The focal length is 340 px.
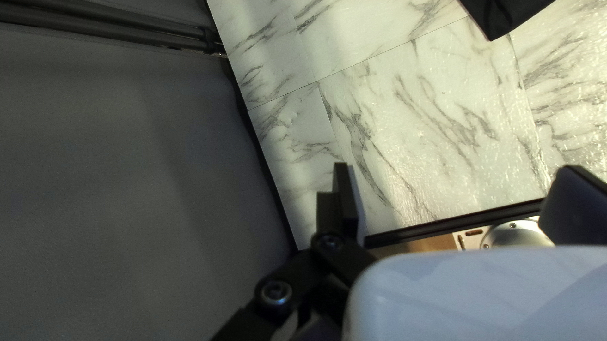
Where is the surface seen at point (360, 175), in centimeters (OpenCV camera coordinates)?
(10.3, -0.6, 64.0)

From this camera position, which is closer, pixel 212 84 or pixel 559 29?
pixel 559 29

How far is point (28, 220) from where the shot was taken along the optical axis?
1.079 feet

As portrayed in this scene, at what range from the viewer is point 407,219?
0.628 metres

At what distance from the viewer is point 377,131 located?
0.611 metres

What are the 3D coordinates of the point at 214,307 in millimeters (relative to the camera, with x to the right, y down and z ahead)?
(-133, 190, 503)

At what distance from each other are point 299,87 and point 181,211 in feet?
1.025

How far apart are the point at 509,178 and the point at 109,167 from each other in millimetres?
587

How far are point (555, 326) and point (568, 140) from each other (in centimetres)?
57.9

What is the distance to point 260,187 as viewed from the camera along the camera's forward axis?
27.00 inches

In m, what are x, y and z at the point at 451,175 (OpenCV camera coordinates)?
(0.250, -0.005, 0.584)

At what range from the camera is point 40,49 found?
385 mm

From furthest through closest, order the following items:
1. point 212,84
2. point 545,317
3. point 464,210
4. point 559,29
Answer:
point 212,84 → point 464,210 → point 559,29 → point 545,317

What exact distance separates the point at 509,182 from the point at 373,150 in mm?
226

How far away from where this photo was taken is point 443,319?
0.064 m

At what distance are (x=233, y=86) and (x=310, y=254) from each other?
2.113 feet

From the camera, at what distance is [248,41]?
0.657 metres

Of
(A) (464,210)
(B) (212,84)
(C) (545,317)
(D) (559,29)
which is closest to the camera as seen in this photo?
(C) (545,317)

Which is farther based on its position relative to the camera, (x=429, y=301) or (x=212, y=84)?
(x=212, y=84)

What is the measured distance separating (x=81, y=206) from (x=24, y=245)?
2.66 inches

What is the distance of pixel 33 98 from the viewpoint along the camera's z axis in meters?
0.363

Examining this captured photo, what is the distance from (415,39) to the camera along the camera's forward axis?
0.556 m

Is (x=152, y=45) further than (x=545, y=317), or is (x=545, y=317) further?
(x=152, y=45)
